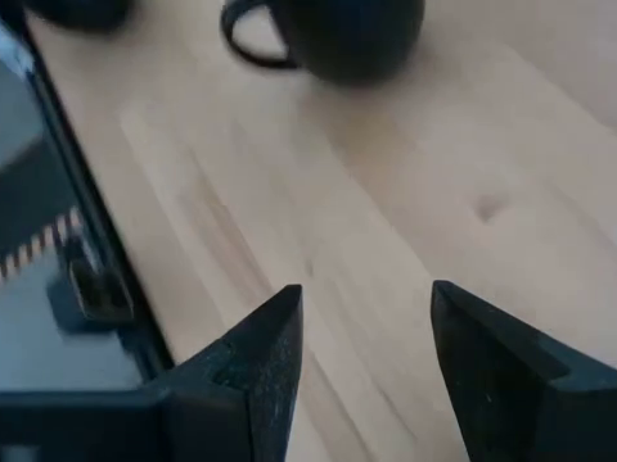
[request] If the robot's rightward approach in the camera view was meant to end in line with the handle seen at (271, 62), which error did it make, stopped short or overshot?
[reply] overshot
[request] If the camera image were mistakenly flipped horizontally, would the handle seen at (271, 62) appear to the right or left of the gripper?
[reply] right
